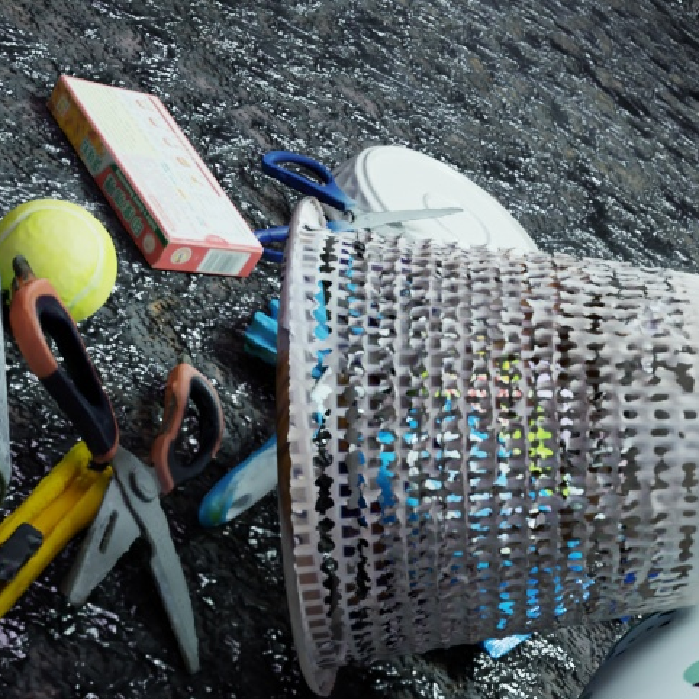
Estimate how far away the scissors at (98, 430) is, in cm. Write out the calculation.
Edge pixels: (19, 257), (195, 669)
True size parallel to the image plane: about 21.7 cm
Size in the image = sqrt((195 - 19)^2 + (669 - 257)^2) = 448 px
Focal length: about 1330 px
Depth = focal length * true size / size in the image = 1330 * 21.7 / 448 = 64.4 cm
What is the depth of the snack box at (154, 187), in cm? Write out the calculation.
Edge pixels: (82, 79), (219, 274)
True size parallel to the image plane: about 15.4 cm
Size in the image = sqrt((219 - 82)^2 + (274 - 79)^2) = 238 px
Depth = focal length * true size / size in the image = 1330 * 15.4 / 238 = 86.1 cm
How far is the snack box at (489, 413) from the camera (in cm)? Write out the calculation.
Edge pixels: (532, 360), (533, 512)
True size parallel to the image plane: about 10.0 cm
Size in the image = sqrt((533 - 532)^2 + (512 - 360)^2) = 152 px
Depth = focal length * true size / size in the image = 1330 * 10.0 / 152 = 87.5 cm
